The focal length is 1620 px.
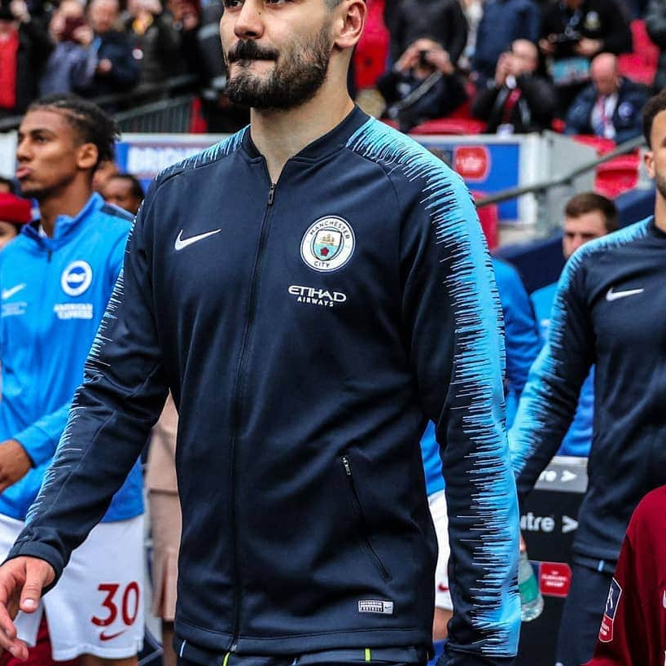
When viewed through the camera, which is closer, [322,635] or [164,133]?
[322,635]

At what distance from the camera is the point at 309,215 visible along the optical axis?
10.2 ft

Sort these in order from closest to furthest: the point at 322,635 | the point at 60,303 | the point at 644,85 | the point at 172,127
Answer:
1. the point at 322,635
2. the point at 60,303
3. the point at 644,85
4. the point at 172,127

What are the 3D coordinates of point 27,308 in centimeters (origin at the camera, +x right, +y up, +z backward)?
(-98, 8, -520)

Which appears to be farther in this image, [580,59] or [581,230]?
[580,59]

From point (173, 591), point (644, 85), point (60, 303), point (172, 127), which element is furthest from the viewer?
point (172, 127)

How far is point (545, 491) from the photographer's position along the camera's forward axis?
227 inches

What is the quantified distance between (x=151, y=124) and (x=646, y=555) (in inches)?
542

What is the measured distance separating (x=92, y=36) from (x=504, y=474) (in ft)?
47.3

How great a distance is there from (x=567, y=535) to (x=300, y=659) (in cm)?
285

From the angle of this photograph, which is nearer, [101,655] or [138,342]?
[138,342]

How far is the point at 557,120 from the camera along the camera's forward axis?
574 inches

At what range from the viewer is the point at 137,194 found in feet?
25.1

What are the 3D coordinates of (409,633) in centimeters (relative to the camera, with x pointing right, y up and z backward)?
(14, -56, -304)

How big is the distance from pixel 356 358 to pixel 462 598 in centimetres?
49

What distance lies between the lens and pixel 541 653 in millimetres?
5798

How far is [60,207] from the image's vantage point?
214 inches

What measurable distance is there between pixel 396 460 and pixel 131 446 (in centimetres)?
59

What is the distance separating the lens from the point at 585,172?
13070 millimetres

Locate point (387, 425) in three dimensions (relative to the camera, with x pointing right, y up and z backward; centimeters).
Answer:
(10, -18, -308)

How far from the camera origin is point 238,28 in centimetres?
311

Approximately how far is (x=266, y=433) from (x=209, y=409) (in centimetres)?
14

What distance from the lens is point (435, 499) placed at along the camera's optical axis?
5690mm
